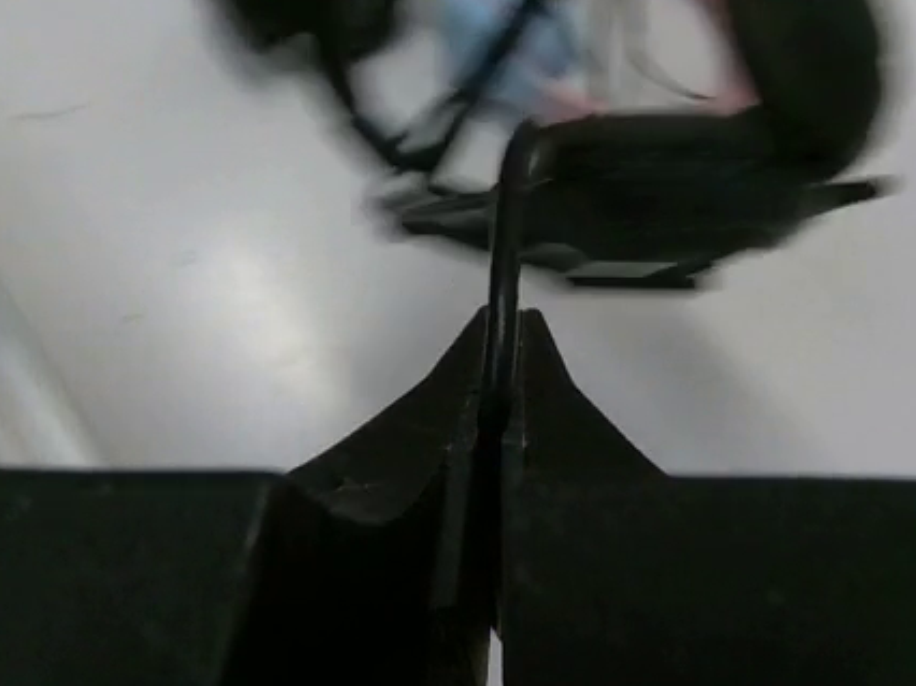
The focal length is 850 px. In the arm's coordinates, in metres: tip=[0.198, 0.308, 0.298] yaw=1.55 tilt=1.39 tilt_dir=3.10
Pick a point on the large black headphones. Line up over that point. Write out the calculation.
Large black headphones: at (643, 198)
Going straight down, the gripper lands at: (462, 559)
Error right in the image: about 0.043 m
Error up in the image: about 0.073 m
Image right, in the arm's axes = (cos(yaw), sin(yaw)) = (cos(1.55), sin(1.55)) = (0.021, 1.000)
Image up, in the arm's axes = (-sin(yaw), cos(yaw)) = (-1.000, 0.021)
Move = error right * image right + error up * image up = 0.043 * (0.021, 1.000) + 0.073 * (-1.000, 0.021) = (-0.072, 0.045) m
New position = tip + move = (0.198, 0.308) + (-0.072, 0.045) = (0.126, 0.353) m
Distance to move = sqrt((-0.072)^2 + 0.045^2) = 0.085 m
Already lined up (within 0.02 m)? 0.085 >= 0.02, so no
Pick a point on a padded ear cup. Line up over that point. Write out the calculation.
Padded ear cup: at (803, 16)
Going straight down, the gripper lands at: (462, 559)
Error right in the image: about 0.082 m
Error up in the image: about 0.110 m
Image right, in the arm's axes = (cos(yaw), sin(yaw)) = (cos(1.55), sin(1.55)) = (0.021, 1.000)
Image up, in the arm's axes = (-sin(yaw), cos(yaw)) = (-1.000, 0.021)
Move = error right * image right + error up * image up = 0.082 * (0.021, 1.000) + 0.110 * (-1.000, 0.021) = (-0.108, 0.084) m
New position = tip + move = (0.198, 0.308) + (-0.108, 0.084) = (0.090, 0.392) m
Distance to move = sqrt((-0.108)^2 + 0.084^2) = 0.137 m
Already lined up (within 0.02 m)? 0.137 >= 0.02, so no
